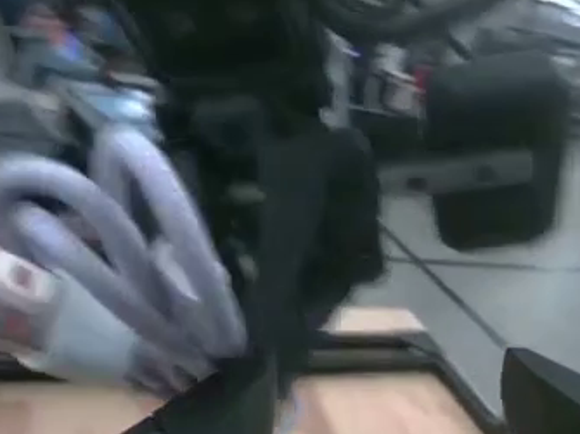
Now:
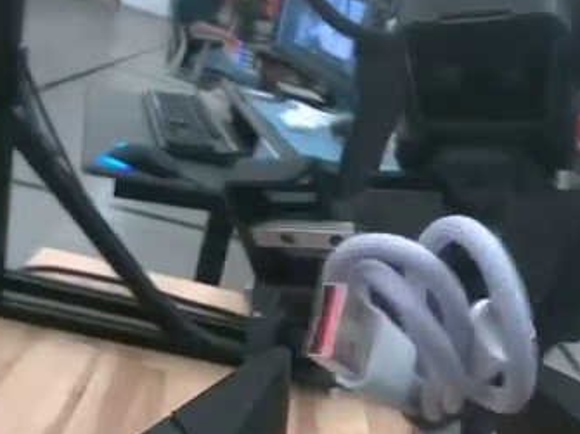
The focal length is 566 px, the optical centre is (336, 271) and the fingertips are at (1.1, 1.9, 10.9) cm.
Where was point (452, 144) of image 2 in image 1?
[204, 98]
